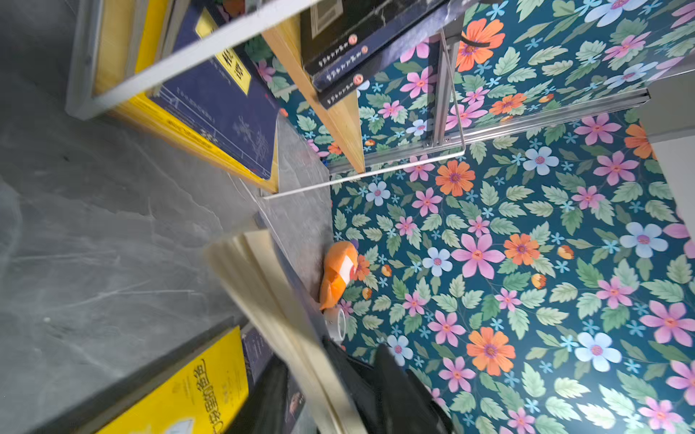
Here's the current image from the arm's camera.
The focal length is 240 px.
Is the straight-line distance from the robot's fingertips to the navy book at (218, 98) at most 17 centimeters? Yes or no?
no

Image-space vertical direction needed to move the pale yellow label at (203, 24) onto the navy book at (218, 98): up or down?
down

Is the end effector positioned to the left of the pale yellow label at (203, 24)? Yes or no?
no

